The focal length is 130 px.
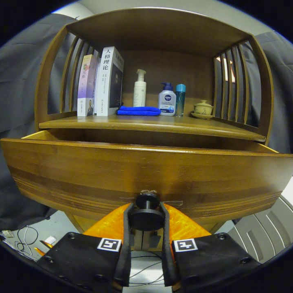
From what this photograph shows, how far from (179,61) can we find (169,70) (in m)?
0.084

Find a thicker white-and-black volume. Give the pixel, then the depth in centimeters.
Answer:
(109, 81), 33.1 centimeters

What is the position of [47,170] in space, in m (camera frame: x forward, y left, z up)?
(0.143, 0.143, -0.039)

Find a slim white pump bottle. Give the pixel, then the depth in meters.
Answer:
(139, 89), 0.426 meters

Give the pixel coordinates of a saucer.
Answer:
(202, 116)

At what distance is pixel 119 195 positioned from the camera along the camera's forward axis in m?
0.146

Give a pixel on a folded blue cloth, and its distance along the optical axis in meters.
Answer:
(138, 110), 0.399 meters

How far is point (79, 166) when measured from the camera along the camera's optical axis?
0.446 feet

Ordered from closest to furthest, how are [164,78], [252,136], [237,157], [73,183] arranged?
1. [237,157]
2. [73,183]
3. [252,136]
4. [164,78]

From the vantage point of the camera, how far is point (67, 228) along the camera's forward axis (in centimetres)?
56.6

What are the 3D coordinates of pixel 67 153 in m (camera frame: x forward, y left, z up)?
(0.132, 0.091, -0.009)

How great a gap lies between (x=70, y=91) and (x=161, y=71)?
39.6cm

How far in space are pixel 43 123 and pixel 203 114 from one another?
51.6cm

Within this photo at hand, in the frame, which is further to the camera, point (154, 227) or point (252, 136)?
point (252, 136)

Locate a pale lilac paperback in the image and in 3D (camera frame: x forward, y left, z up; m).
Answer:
(87, 85), at (0.333, 0.185, 0.216)

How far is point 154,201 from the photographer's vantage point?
0.434 feet

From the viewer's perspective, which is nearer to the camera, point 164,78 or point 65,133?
point 65,133

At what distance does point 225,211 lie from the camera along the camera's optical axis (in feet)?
0.498

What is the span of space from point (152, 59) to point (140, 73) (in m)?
0.172

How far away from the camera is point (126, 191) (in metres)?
0.143

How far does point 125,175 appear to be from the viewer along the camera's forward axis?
0.446 feet

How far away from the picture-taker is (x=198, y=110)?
46.0 cm

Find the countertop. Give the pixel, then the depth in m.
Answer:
(147, 124), 0.229 m
